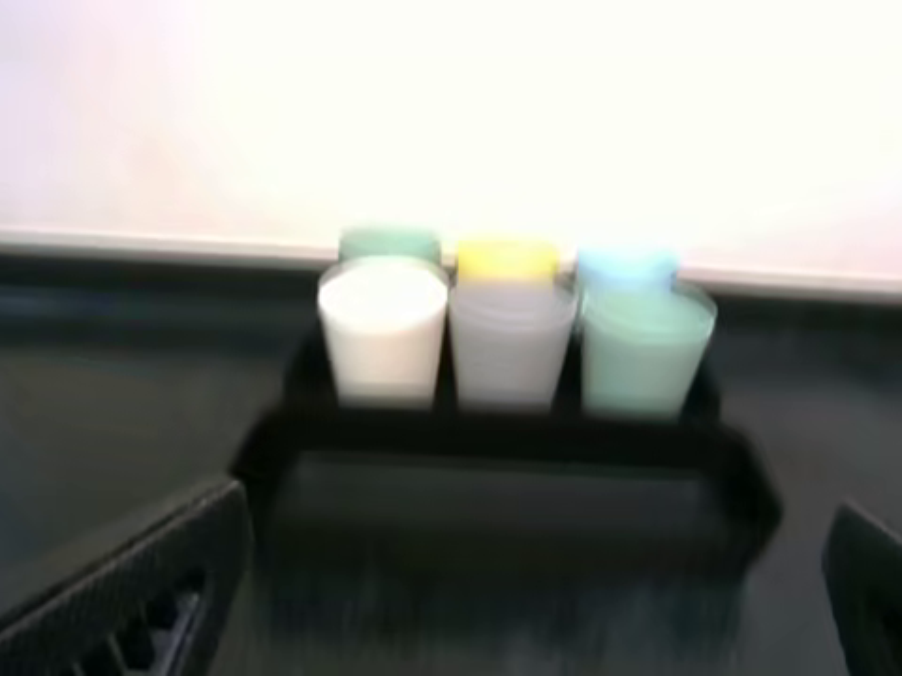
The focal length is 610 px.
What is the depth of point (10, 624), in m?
0.060
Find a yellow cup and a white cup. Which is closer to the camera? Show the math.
Yellow cup: pixel (491, 260), depth: about 42.8 cm
White cup: pixel (382, 293), depth: about 36.1 cm
Comparison: 36.1 < 42.8
Closer to the camera: white cup
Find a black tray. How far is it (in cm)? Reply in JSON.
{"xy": [307, 376], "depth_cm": 39.1}
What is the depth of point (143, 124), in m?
0.454
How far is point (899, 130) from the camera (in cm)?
45.3
